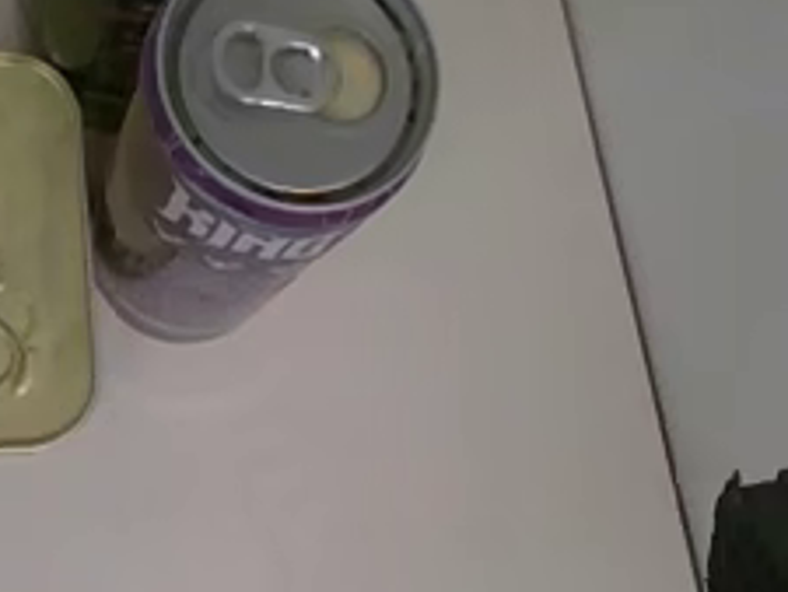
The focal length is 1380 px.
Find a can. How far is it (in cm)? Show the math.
Location: (288, 78)
Edge pixels: (135, 103), (399, 187)
Apparent span = sqrt((399 - 135)^2 + (187 - 103)^2) = 277 px
Physical span: about 5.2 cm
Depth = focal length * physical span / apparent span = 1380 * 5.2 / 277 = 25.9 cm
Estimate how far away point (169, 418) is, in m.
0.40
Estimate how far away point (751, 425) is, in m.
0.40
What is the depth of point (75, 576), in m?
0.39
